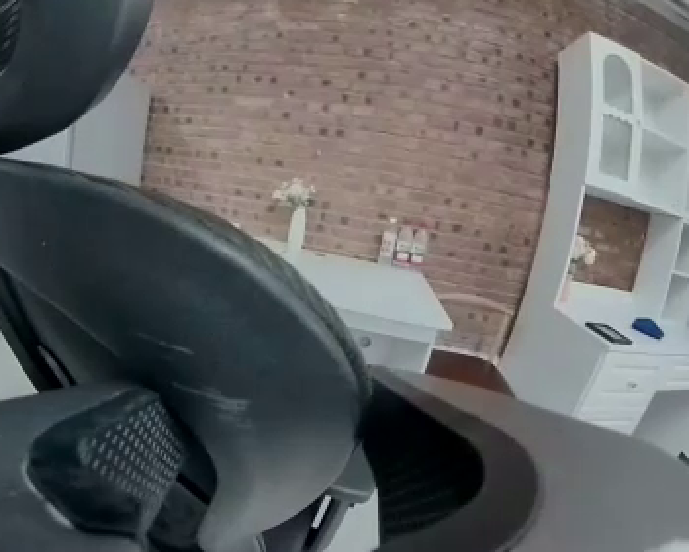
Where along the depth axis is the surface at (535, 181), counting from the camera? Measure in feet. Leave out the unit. 4.4
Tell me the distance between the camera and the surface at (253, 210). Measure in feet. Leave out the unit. 4.7
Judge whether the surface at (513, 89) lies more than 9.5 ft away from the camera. No.
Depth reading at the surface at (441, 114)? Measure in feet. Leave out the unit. 4.2
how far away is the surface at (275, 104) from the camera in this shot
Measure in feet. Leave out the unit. 4.2
